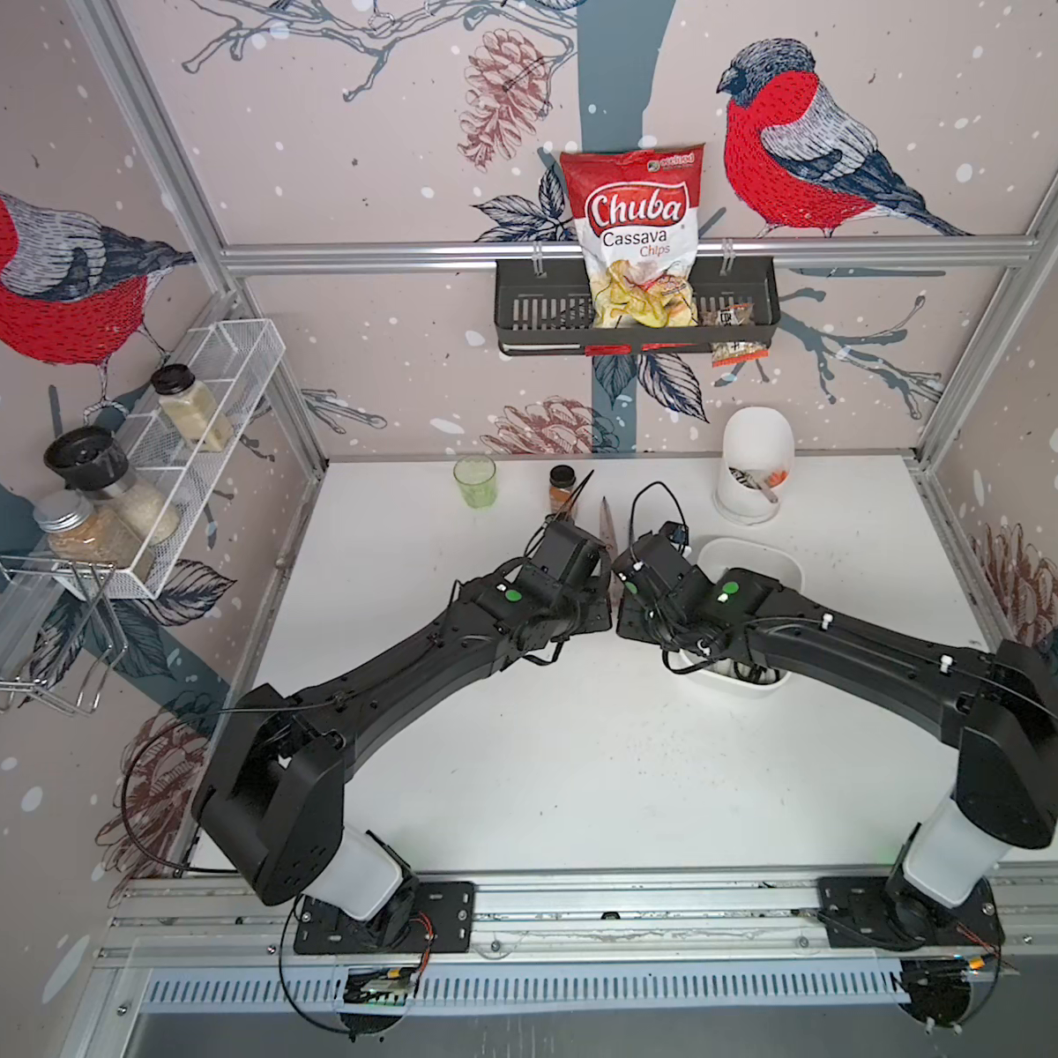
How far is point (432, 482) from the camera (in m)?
1.223
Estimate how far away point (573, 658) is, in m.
0.965
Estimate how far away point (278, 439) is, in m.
1.167
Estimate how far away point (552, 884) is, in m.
0.778
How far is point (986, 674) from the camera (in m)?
0.476
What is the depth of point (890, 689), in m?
0.492
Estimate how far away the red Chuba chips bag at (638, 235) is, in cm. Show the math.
Edges: (579, 235), (697, 235)
True size ≈ 15.6 cm
Size in the image = 697 - 579 = 118 px
Focal length ≈ 640 px
Distance from the camera = focal length × true size / size in the image = 640 × 15.6 / 118 = 84.6 cm
